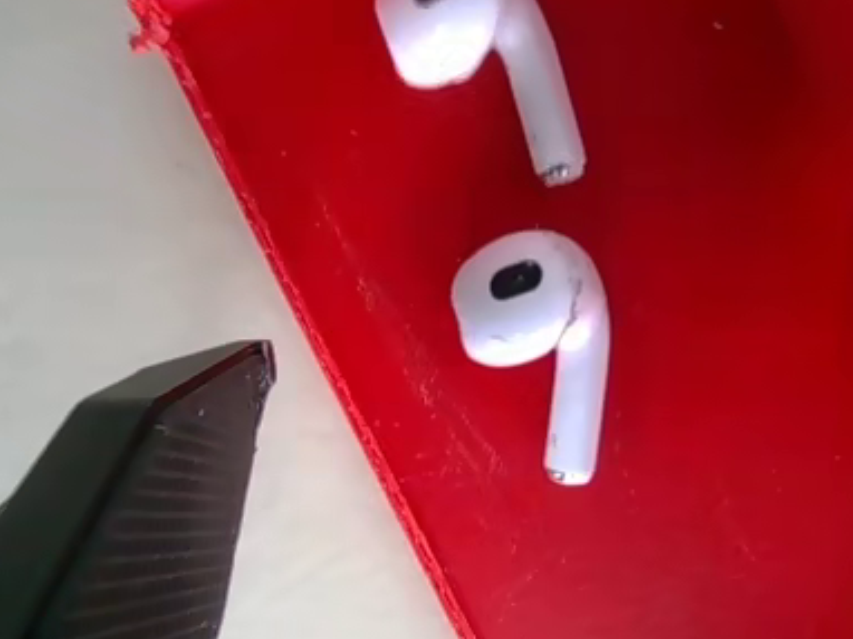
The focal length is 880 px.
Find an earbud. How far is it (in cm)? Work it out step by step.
Pixel: (530, 296)
Edges: (511, 234), (580, 484)
Span in pixels = sqrt((580 - 511)^2 + (484 - 234)^2) = 259 px
True span ≈ 3.4 cm
Distance = focal length * true span / span in pixels = 880 * 3.4 / 259 = 11.6 cm
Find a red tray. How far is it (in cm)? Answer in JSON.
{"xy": [708, 635], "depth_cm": 12.5}
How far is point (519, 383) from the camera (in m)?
0.121
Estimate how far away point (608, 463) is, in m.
0.122
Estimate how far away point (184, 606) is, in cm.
7.7
